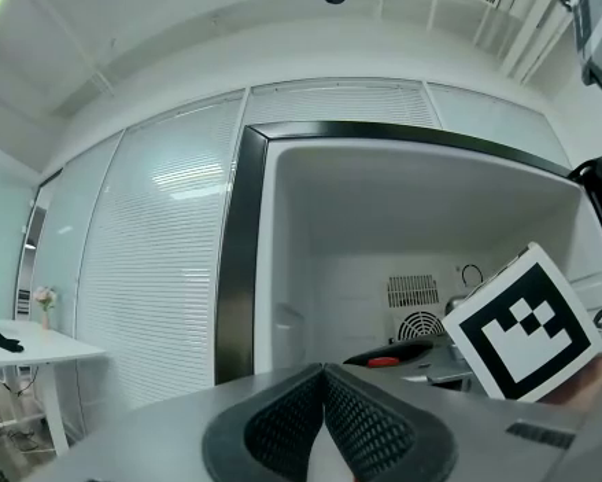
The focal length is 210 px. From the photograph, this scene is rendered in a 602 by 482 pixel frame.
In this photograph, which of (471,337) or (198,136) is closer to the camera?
(471,337)

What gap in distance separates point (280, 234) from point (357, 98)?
48.82 inches

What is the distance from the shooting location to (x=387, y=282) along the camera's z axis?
0.308 meters

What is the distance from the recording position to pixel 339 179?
0.165 m

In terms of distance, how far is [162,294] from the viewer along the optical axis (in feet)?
2.798

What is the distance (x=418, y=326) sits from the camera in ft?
0.889

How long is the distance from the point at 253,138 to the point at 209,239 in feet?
2.717

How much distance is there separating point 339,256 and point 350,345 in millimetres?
140

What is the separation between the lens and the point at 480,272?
294mm

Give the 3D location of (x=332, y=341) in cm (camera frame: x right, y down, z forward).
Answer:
(4.6, 14.9, 28.4)

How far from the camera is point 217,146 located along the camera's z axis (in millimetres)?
1050

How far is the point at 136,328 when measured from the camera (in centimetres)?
82.7

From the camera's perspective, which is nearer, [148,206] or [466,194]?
[466,194]

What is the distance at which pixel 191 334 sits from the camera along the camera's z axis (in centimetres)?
77.6

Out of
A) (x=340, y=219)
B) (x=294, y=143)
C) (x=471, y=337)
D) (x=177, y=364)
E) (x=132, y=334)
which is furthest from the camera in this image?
(x=132, y=334)

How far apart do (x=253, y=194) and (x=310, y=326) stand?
230mm

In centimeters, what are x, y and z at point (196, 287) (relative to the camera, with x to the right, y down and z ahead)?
(-44.9, 19.3, 83.2)

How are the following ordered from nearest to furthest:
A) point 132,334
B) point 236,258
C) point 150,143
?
1. point 236,258
2. point 132,334
3. point 150,143

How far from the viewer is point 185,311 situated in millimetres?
812

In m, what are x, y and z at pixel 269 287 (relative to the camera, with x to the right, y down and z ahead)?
(-0.017, 0.025, 0.109)

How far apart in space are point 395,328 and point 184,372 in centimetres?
89.3

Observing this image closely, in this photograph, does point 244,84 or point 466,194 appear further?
point 244,84

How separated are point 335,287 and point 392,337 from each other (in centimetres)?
11.8
